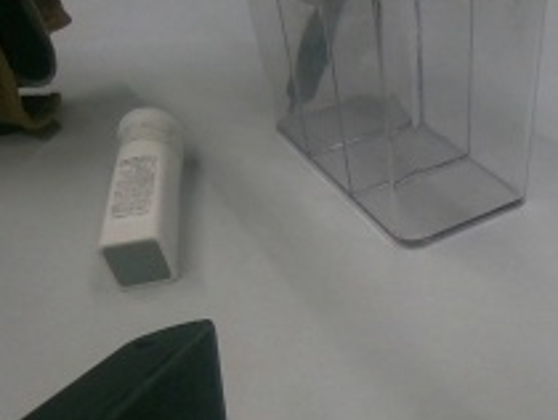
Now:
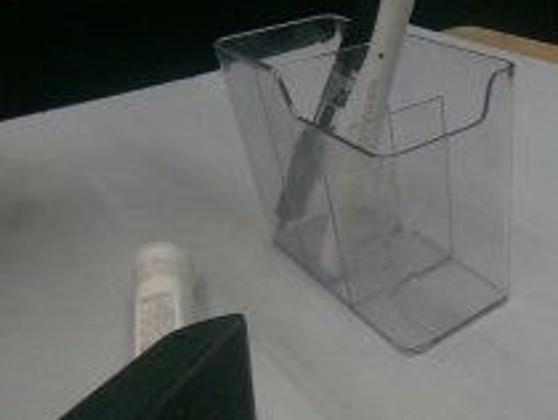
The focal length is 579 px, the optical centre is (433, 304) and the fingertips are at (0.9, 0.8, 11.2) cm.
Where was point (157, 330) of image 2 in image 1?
[132, 191]
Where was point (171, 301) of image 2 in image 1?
[153, 165]
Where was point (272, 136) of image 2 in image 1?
[280, 13]
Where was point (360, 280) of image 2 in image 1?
[362, 168]
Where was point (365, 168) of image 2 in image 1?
[371, 24]
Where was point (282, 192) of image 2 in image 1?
[290, 78]
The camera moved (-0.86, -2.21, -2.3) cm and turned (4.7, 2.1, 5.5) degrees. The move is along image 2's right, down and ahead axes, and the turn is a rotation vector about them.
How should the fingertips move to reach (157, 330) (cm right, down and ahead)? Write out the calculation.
Match in image 1: (132, 191)
Lens distortion: small
Without the rotation = (132, 191) rotated by (-4.7, -2.1, -5.5) degrees = (101, 268)
Parallax in y = 268 - 330 = -62 px
Pixels from centre = 268 - 304 = -36 px
Depth = (focal length × move down - pixels from centre × move ahead) / parallax = (579 × (-2.21) - (-36) × (-2.3)) / (-62) = (-1279.59 - 82.8) / (-62) = -1362.39 / (-62) = 22.0 cm
Right of the camera = (x - centre x) × depth / focal length = (157 - 433) × 22.0 / 579 = -10.5 cm
Down from the camera = (y - centre y) × depth / focal length = (330 - 304) × 22.0 / 579 = 1.0 cm
Offset = (right, down, depth) - fingertips = (-10.5, 1.0, 22.0) - (0.9, 0.8, 11.2) = (-11.4, 0.2, 10.8) cm
Would closing now pinch that exact spot? no
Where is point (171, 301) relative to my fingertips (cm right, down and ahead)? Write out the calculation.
Match in image 1: (153, 165)
Lens distortion: small
Without the rotation = (153, 165) rotated by (-4.7, -2.1, -5.5) degrees = (121, 241)
Parallax in y = 241 - 301 = -60 px
Pixels from centre = 241 - 304 = -63 px
Depth = (focal length × move down - pixels from centre × move ahead) / parallax = (579 × (-2.21) - (-63) × (-2.3)) / (-60) = (-1279.59 - 144.9) / (-60) = -1424.49 / (-60) = 23.7 cm
Right of the camera = (x - centre x) × depth / focal length = (171 - 433) × 23.7 / 579 = -10.7 cm
Down from the camera = (y - centre y) × depth / focal length = (301 - 304) × 23.7 / 579 = -0.1 cm
Offset = (right, down, depth) - fingertips = (-10.7, -0.1, 23.7) - (0.9, 0.8, 11.2) = (-11.6, -0.9, 12.5) cm
Would closing now pinch that exact spot? no
